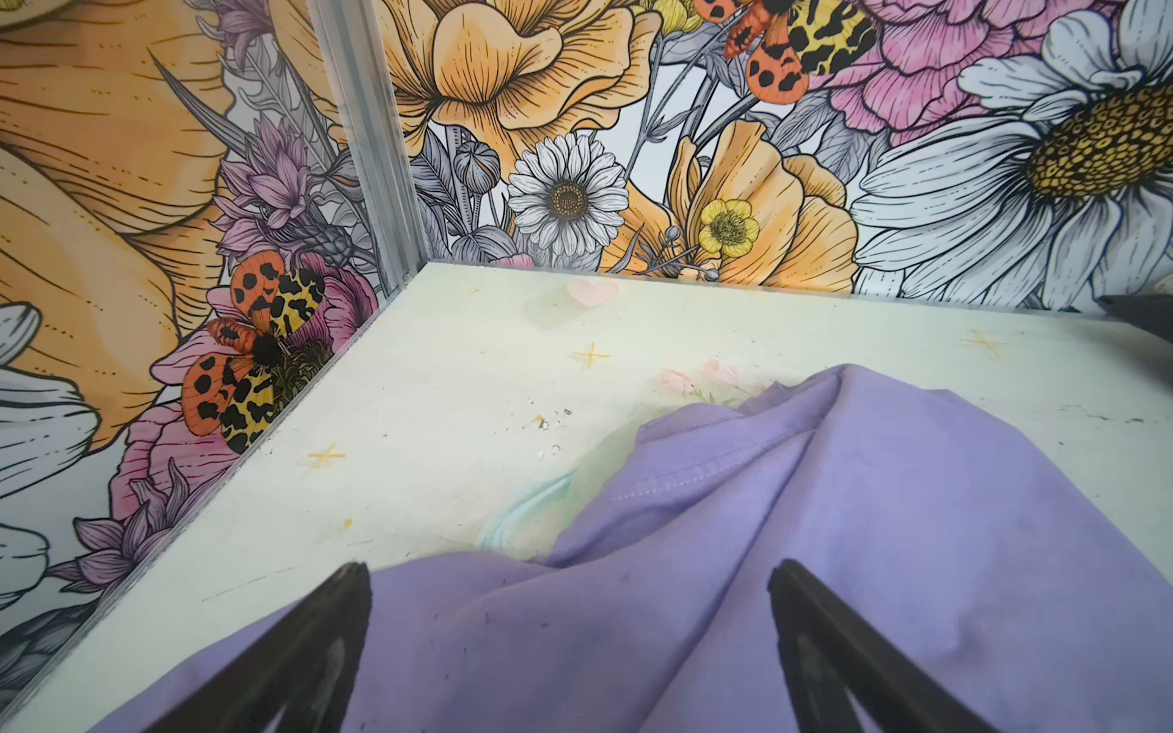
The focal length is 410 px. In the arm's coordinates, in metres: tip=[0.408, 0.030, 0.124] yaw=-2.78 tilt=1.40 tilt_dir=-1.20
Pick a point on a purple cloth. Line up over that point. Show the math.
Purple cloth: pixel (826, 507)
Going straight down, the gripper lands at: (570, 712)
Gap right in the image: about 0.103 m
Gap up in the image: about 0.053 m
Image right, in the arm's axes = (cos(yaw), sin(yaw)) = (cos(-2.78), sin(-2.78)) = (-0.935, -0.354)
Image up, in the arm's axes = (-sin(yaw), cos(yaw)) = (0.354, -0.935)
Move = gap right * image right + gap up * image up = 0.103 * (-0.935, -0.354) + 0.053 * (0.354, -0.935) = (-0.078, -0.086) m
Target = tip + move = (0.408, 0.030) + (-0.078, -0.086) = (0.330, -0.056) m
Distance to move = sqrt((-0.078)^2 + (-0.086)^2) = 0.116 m
Lined up already (within 0.02 m)? 0.116 >= 0.02, so no
